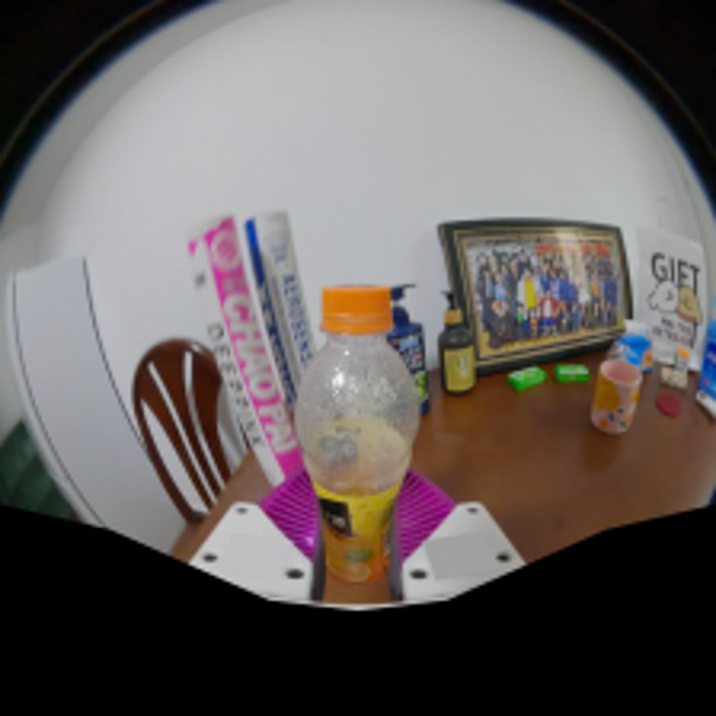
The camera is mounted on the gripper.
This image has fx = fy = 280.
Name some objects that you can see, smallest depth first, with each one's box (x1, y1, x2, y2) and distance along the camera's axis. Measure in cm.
1. blue white cardboard tube: [246, 211, 316, 406], 34.8 cm
2. small green packet: [556, 364, 588, 384], 48.0 cm
3. small green packet: [508, 368, 547, 390], 50.5 cm
4. dark pump bottle: [438, 291, 476, 393], 51.4 cm
5. framed group photo: [438, 221, 633, 374], 56.0 cm
6. brown wooden chair: [134, 339, 230, 521], 62.0 cm

